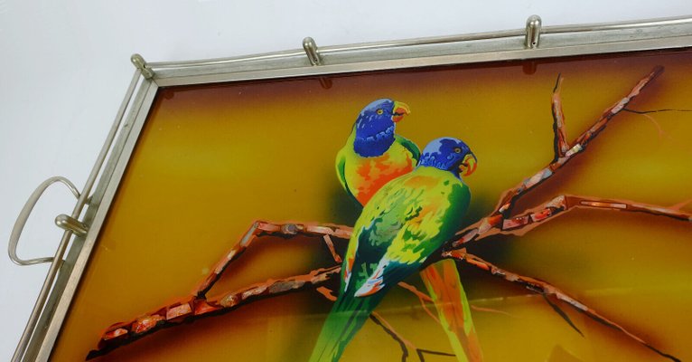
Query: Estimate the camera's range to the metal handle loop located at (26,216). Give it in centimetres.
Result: The depth is 70.4 cm.
